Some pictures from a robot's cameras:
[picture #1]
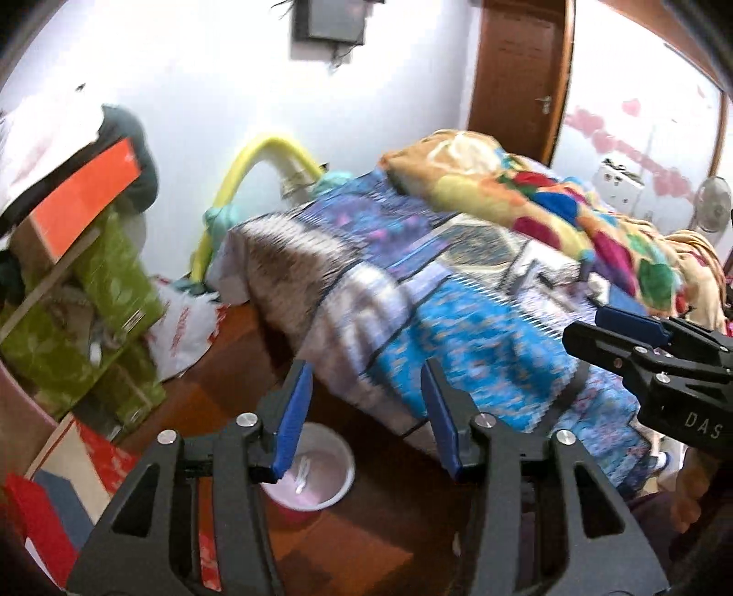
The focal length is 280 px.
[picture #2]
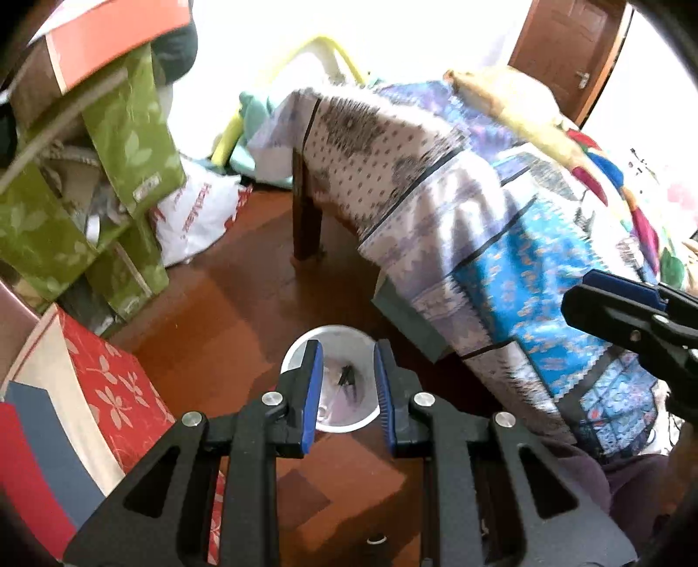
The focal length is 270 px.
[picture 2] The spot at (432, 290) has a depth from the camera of 336 mm.
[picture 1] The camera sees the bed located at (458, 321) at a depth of 377 mm.
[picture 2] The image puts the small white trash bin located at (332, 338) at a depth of 487 mm.
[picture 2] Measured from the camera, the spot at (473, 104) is 550 mm away.
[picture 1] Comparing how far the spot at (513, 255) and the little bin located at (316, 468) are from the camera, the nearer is the spot at (513, 255).
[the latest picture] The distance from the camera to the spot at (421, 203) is 296 mm.
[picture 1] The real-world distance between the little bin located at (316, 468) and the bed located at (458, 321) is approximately 502 mm.
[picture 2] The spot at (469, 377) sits 640 mm from the camera.
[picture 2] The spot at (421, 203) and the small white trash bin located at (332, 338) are 297 mm apart.
